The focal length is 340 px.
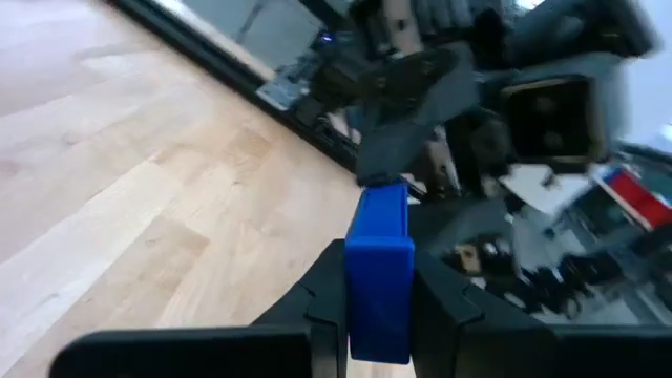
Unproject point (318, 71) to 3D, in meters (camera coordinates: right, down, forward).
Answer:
(-0.031, -0.185, 0.519)

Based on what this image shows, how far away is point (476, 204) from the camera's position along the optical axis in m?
0.192

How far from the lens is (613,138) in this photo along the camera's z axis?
0.161 metres

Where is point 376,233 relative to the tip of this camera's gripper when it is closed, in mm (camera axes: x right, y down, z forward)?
(-1, -9, -23)

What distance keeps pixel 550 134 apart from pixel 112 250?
294mm

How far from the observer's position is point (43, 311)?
0.654 ft

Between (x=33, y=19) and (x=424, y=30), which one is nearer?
(x=424, y=30)

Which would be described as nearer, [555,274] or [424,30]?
[424,30]

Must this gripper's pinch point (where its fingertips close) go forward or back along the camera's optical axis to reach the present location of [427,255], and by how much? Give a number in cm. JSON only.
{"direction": "back", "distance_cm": 1.8}

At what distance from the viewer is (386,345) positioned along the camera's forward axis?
84mm

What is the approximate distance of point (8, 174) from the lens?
0.787ft

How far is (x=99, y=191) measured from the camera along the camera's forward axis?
0.272m

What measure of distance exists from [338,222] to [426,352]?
379mm

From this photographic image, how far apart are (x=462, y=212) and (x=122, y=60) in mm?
431

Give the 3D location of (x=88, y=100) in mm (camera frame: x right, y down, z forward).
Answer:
(-246, -91, 331)

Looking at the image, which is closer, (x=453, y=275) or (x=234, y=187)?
(x=453, y=275)

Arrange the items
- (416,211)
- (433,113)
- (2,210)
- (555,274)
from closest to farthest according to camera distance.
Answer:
(433,113)
(416,211)
(2,210)
(555,274)

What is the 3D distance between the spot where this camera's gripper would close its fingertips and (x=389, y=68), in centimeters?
10.3

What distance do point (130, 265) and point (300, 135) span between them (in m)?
0.344

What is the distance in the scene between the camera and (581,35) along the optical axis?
7.57 inches

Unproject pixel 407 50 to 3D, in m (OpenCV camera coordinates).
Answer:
(0.036, -0.074, 0.177)

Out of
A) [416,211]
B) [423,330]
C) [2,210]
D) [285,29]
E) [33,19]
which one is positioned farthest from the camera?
[285,29]

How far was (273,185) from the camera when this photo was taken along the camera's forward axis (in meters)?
0.420

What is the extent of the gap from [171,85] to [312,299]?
1.478ft

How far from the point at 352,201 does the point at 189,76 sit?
292mm

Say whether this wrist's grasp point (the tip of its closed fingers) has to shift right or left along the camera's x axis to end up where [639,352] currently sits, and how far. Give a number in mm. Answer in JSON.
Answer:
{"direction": "right", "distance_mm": 21}

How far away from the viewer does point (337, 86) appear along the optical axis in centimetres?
52.3
